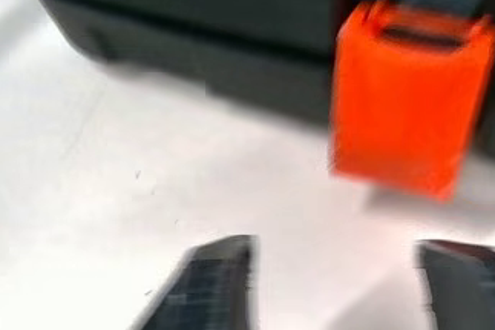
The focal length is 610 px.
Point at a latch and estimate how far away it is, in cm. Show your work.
Pixel: (414, 99)
Opposite edges: (334, 65), (482, 104)
Apparent size = sqrt((482 - 334)**2 + (104 - 65)**2) = 153 px
True size ~ 2.9 cm
Distance = focal length * true size / apparent size = 610 * 2.9 / 153 = 11.6 cm
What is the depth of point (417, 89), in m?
0.11
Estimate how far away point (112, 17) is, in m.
0.16
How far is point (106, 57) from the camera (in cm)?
17.8
